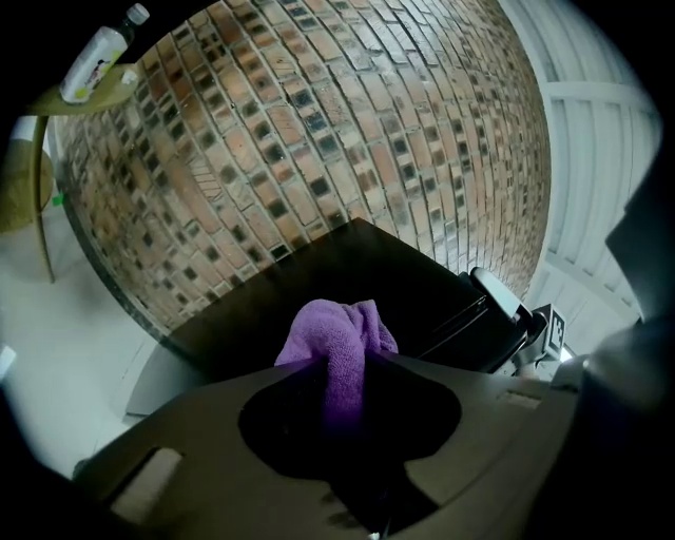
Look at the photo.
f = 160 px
**Say the depth of the purple cloth @ (332, 324). I need it in centimetres.**
9.9 cm

**I'd like the distance from the camera to the surface at (415, 209). I need it in centimetres.**
44.8 cm

**Guess how far the surface at (197, 219) is from the lens. I need it in centimetres.**
33.6 cm

